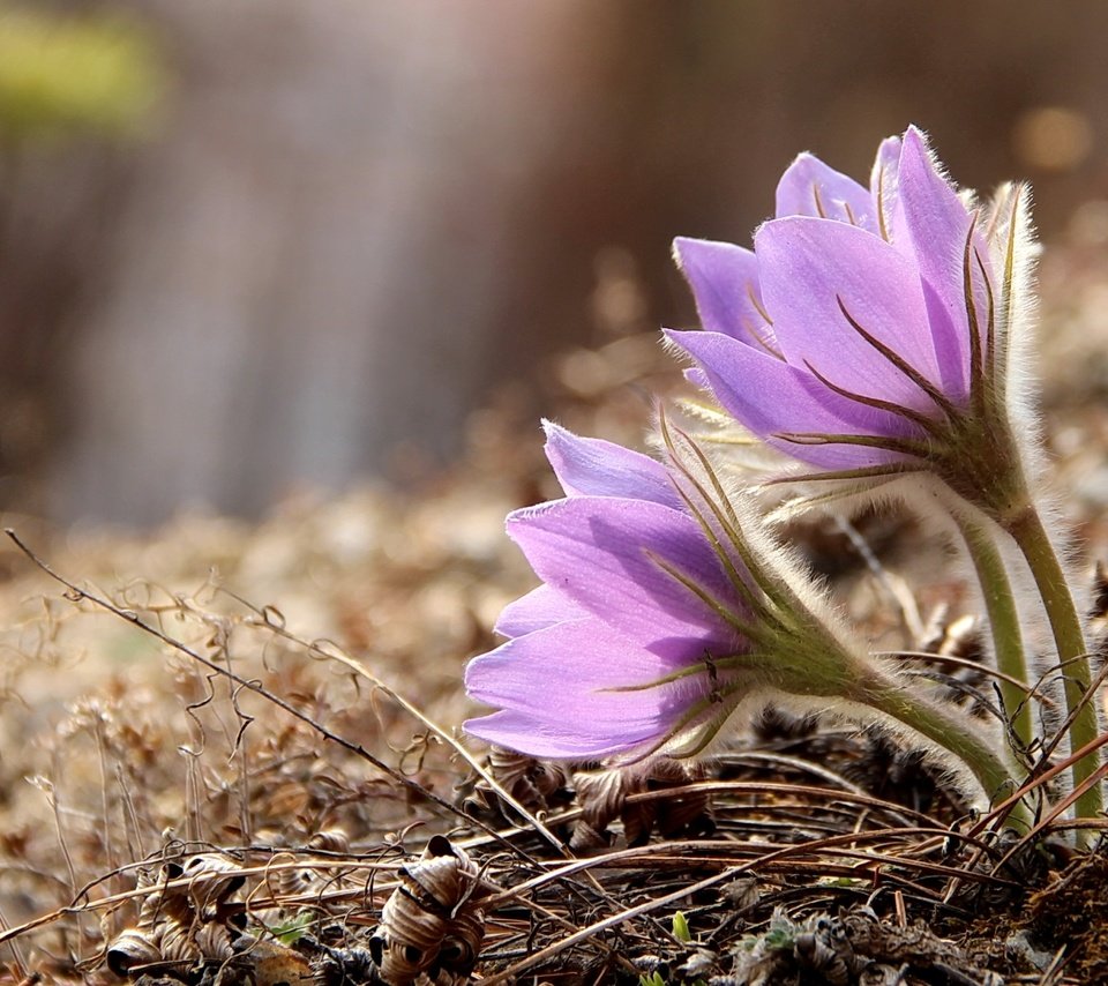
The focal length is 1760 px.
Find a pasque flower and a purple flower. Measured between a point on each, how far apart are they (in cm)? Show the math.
Pasque flower: at (893, 363), depth ~ 21.2 cm
Purple flower: at (678, 626), depth ~ 20.9 cm
Gap across the image ~ 4.1 cm
Depth gap = 21.2 - 20.9 = 0.3 cm
Total distance = sqrt(gap across the image**2 + depth gap**2) = sqrt(4.1**2 + 0.3**2) = 4.1 cm
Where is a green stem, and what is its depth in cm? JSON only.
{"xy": [1065, 648], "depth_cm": 22.0}
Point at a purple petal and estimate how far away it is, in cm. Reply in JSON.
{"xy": [941, 256], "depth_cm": 21.2}
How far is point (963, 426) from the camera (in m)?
0.216
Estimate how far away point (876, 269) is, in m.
0.211
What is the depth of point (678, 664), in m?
0.210
